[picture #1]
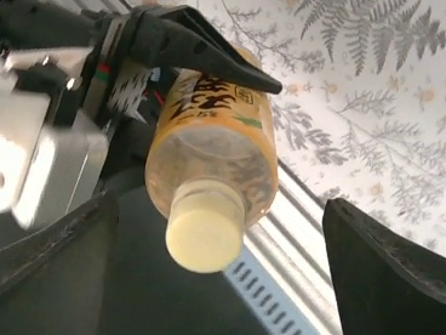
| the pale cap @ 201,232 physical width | 30mm |
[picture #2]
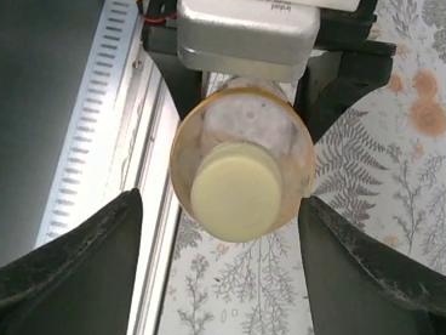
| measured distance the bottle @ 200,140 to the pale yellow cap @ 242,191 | 37mm |
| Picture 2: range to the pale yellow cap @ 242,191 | 152mm |
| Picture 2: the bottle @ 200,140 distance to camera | 182mm |
